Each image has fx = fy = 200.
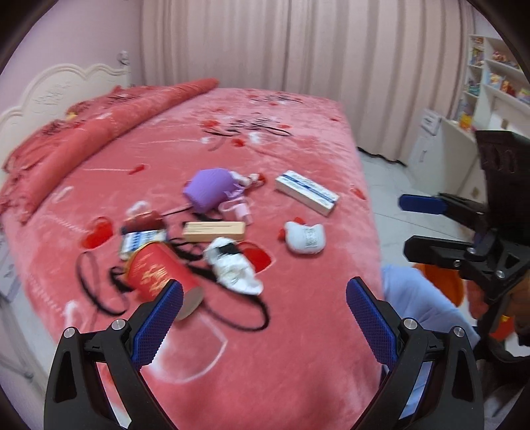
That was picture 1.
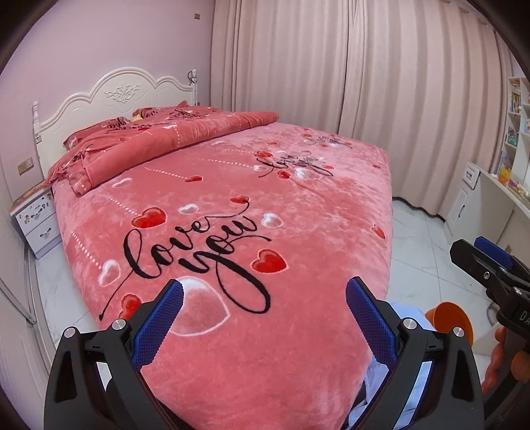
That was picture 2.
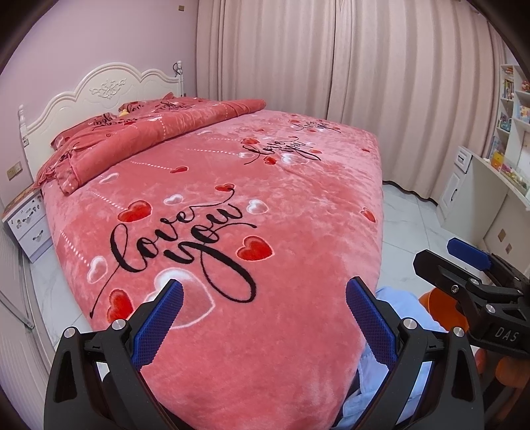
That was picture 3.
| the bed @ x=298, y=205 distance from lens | 42.7 cm |
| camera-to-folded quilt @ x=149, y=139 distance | 76.6 cm |
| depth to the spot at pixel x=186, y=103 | 138.0 cm |
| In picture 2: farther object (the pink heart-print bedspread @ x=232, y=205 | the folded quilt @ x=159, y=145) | the folded quilt |
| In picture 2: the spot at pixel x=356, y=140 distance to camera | 156.7 cm |
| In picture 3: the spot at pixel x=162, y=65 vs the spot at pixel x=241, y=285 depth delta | 120.7 cm |
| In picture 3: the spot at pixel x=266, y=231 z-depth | 36.6 cm |
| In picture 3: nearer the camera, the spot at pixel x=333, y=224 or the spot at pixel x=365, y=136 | the spot at pixel x=333, y=224 |
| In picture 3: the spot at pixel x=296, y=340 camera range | 21.5 cm |
